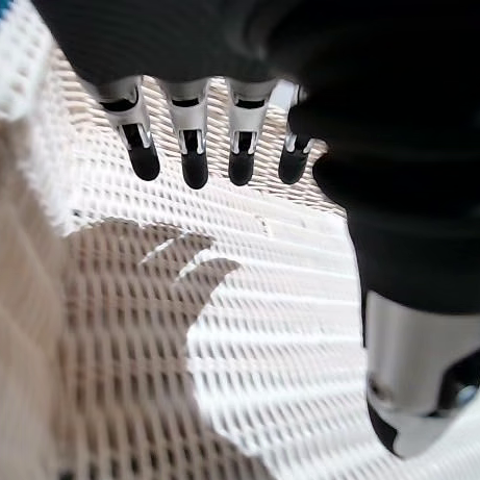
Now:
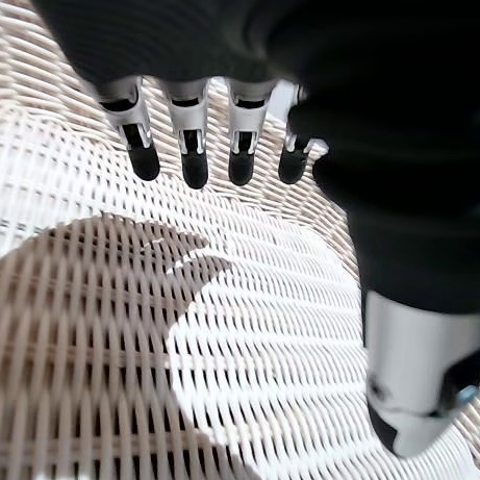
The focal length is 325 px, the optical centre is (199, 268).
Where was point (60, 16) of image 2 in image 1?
on the gripper
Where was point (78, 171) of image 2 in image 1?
hidden
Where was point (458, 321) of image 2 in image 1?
on the gripper
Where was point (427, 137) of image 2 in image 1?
on the gripper
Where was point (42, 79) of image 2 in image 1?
hidden
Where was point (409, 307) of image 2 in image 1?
on the gripper
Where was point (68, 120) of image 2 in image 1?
hidden
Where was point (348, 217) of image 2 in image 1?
on the gripper
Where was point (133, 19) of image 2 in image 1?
on the gripper
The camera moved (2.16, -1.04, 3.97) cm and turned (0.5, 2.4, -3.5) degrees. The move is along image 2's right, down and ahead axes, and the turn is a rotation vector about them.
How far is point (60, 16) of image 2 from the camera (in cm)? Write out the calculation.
In image 1: it moves with the camera, so can't triangulate
Depth ≈ 6.8 cm
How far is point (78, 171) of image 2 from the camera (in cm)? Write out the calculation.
In image 1: hidden, so can't triangulate
Depth ≈ 17.4 cm
